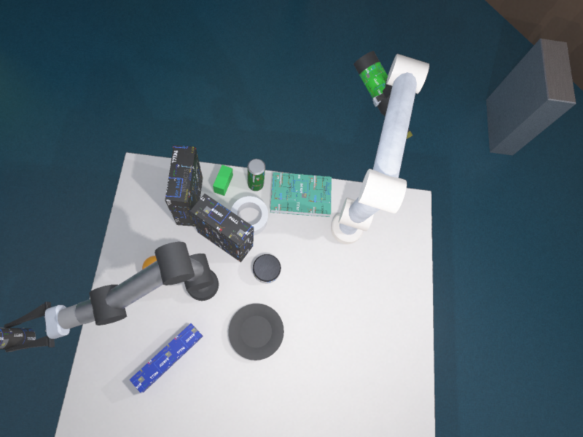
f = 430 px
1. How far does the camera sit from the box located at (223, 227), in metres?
1.16 m
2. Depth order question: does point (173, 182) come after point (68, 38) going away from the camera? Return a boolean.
False
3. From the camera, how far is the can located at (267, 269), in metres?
1.29 m
